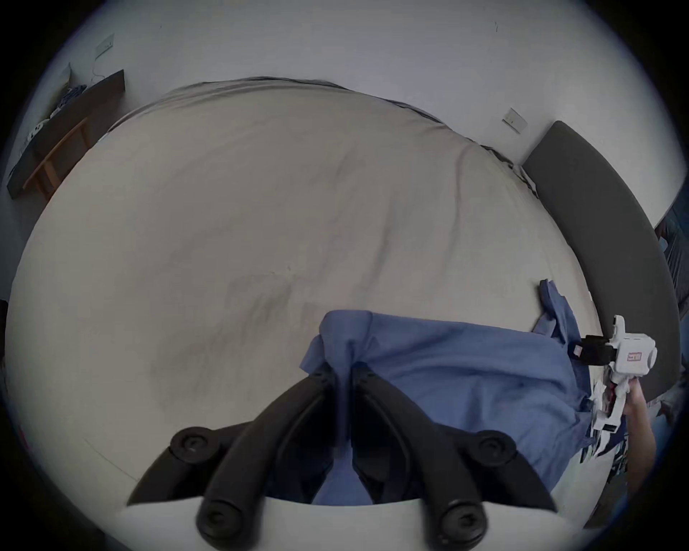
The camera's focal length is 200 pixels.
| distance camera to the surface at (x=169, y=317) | 12.4 cm |
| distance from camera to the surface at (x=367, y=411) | 7.5 cm |
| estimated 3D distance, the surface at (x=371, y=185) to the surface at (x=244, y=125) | 27.5 cm |
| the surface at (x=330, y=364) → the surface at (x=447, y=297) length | 15.5 cm |
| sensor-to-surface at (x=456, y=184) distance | 35.4 cm |
